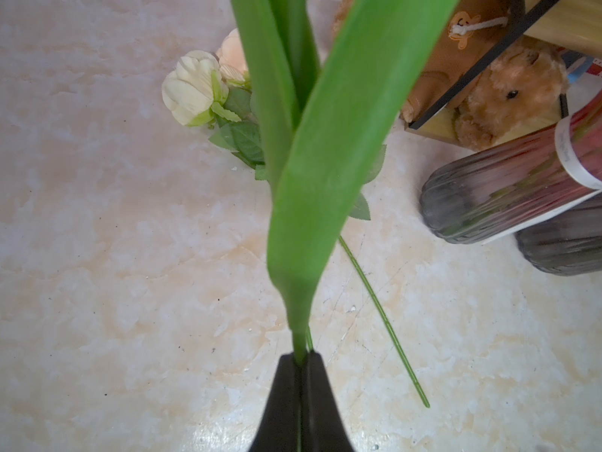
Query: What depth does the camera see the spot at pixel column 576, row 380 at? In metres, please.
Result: about 0.36 metres
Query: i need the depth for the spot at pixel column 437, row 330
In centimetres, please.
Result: about 33 centimetres
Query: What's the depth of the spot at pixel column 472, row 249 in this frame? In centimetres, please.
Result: about 37 centimetres
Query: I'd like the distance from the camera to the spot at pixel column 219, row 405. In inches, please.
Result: about 11 inches
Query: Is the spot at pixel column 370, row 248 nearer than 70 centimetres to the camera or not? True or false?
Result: true
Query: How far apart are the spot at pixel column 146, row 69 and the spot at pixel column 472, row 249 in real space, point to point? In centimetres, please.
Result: about 50 centimetres
